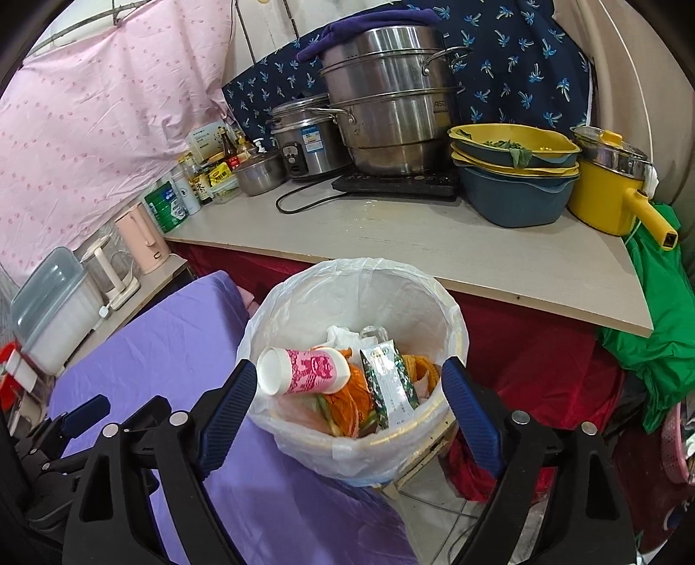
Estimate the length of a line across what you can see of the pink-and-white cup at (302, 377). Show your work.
Physical span ≈ 4.5 cm
Endpoints: (301, 350), (303, 393)
Apparent span = √((303 - 301)² + (393 - 350)²) = 43 px
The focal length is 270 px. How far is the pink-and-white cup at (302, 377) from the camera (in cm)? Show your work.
Distance from the camera = focal length · physical span / apparent span = 270 · 4.5 / 43 = 28.3 cm
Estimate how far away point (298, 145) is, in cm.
66.8
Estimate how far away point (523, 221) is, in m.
0.351
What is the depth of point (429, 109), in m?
0.397
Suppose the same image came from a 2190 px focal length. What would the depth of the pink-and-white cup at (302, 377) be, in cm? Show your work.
Distance from the camera = focal length · physical span / apparent span = 2190 · 4.5 / 43 = 229.2 cm
